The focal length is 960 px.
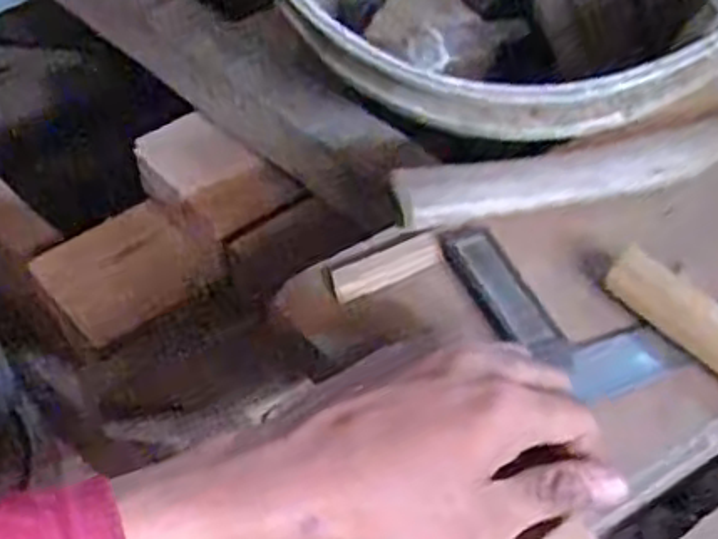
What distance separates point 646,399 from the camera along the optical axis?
1.443 ft

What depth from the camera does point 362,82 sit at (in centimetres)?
47.9

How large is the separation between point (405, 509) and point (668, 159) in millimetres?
283

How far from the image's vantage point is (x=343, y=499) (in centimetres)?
33.3

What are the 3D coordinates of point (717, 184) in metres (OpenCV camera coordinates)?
(0.194, -0.046, 0.524)

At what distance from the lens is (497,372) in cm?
36.1

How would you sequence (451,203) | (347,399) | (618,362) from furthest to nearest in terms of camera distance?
(451,203) > (618,362) > (347,399)

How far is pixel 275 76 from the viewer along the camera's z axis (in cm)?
67.5

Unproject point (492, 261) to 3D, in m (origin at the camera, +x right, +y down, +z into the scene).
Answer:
(0.068, -0.004, 0.487)

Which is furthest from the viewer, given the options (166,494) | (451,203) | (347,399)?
(451,203)

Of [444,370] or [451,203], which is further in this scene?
[451,203]

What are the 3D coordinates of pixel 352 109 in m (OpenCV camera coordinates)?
(-0.005, -0.107, 0.639)

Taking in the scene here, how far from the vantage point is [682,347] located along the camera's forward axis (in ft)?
1.487

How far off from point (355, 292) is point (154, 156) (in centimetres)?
29.8

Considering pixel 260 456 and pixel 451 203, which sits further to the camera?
pixel 451 203

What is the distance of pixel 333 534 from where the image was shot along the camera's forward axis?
0.335m

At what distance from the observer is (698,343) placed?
446 mm

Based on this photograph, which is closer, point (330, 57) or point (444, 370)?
point (444, 370)

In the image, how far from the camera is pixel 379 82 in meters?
0.474

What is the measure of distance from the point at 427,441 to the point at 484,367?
0.038m

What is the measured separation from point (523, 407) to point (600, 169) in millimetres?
207

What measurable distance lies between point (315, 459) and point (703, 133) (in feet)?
1.060

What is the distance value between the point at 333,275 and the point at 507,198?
10.1 cm
